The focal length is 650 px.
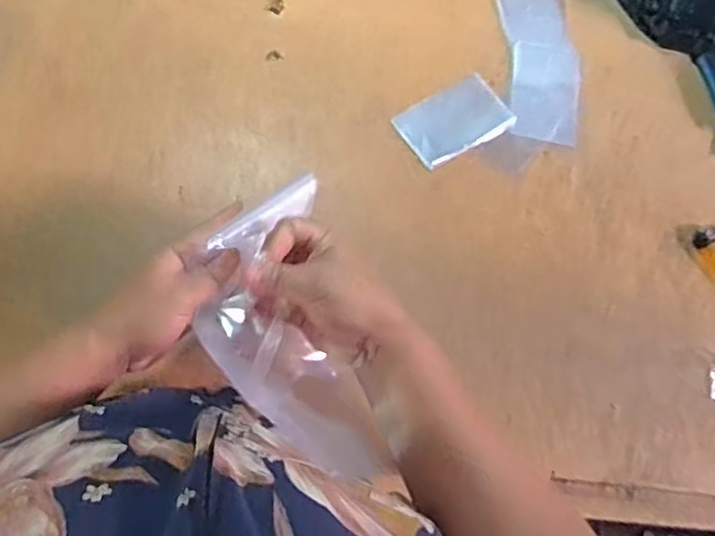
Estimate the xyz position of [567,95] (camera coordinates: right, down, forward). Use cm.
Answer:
(20.4, -18.1, 72.6)

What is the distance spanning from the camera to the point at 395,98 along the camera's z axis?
67.5cm

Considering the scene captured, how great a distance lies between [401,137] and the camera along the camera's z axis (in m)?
0.665

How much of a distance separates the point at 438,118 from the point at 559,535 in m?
0.409

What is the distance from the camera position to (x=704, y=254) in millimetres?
706

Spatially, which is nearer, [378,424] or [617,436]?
[378,424]

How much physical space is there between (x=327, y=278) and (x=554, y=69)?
44.2cm

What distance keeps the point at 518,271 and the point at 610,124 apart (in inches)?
7.73

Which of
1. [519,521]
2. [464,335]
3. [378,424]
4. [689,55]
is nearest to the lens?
[519,521]

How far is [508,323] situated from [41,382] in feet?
1.377

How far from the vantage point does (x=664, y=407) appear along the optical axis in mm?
651

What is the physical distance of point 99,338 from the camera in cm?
38.4

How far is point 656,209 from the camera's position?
2.344 ft

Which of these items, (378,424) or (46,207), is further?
(46,207)

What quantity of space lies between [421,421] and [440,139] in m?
0.343

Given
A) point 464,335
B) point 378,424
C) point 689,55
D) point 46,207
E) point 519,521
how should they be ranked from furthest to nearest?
point 689,55 → point 464,335 → point 46,207 → point 378,424 → point 519,521

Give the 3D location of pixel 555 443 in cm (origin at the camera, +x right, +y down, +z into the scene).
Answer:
(15.4, 14.3, 61.3)

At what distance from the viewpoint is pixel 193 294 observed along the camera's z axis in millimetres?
410

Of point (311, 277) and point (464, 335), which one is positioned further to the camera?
point (464, 335)

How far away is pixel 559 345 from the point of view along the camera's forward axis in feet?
2.120

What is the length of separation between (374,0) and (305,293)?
420 mm

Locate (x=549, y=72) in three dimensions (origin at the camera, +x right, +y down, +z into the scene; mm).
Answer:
(189, -207, 729)

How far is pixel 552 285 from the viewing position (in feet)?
2.169
